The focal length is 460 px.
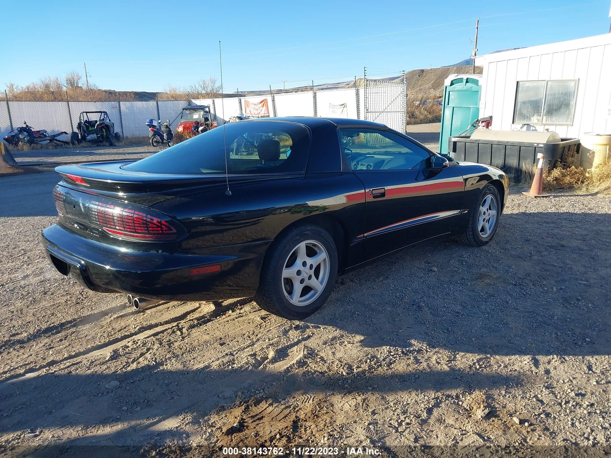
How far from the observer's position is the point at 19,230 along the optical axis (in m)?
6.47

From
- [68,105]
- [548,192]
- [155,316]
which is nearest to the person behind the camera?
[155,316]

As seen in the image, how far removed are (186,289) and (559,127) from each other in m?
9.81

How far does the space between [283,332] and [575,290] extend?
269 centimetres

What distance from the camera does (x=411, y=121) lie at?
3653 centimetres

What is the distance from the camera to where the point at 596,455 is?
224cm

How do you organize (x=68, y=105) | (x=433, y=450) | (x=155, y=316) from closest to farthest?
(x=433, y=450) → (x=155, y=316) → (x=68, y=105)

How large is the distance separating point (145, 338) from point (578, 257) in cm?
445

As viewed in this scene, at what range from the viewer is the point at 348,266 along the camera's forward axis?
395 centimetres

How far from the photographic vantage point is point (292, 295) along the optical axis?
11.5ft

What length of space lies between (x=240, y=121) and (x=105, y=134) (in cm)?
2140

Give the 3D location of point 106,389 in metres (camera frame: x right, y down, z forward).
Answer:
(-1.20, 0.97, 2.79)

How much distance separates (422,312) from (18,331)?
10.4ft

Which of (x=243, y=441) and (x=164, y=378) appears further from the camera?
(x=164, y=378)

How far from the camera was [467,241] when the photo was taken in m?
5.32

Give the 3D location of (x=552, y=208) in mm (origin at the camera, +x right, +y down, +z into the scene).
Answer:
(4000, -332, 7445)

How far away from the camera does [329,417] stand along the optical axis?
2521 millimetres

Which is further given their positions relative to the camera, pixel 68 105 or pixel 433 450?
pixel 68 105

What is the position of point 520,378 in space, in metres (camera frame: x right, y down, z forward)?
(1.34, 0.93, 2.87)

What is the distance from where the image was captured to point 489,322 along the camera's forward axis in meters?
3.58

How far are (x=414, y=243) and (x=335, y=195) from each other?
1304mm

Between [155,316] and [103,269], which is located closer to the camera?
[103,269]

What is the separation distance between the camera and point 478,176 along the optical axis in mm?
5199
